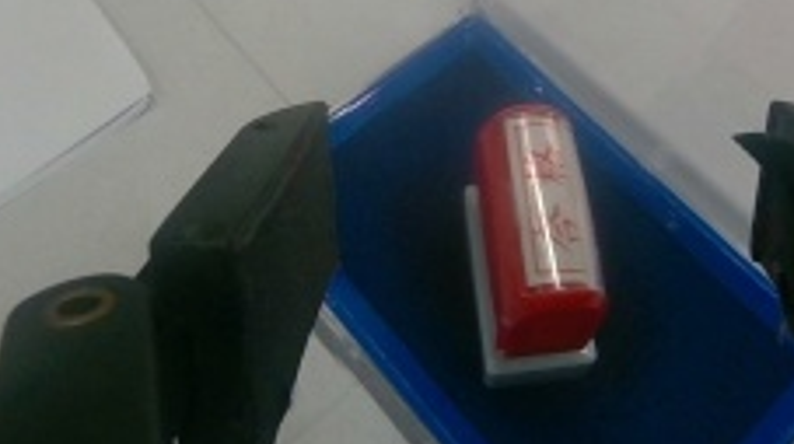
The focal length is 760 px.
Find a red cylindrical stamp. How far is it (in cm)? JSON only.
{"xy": [547, 298], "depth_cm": 13.1}
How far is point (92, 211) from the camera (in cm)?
20.5
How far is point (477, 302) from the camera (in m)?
0.179
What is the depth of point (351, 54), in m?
0.231
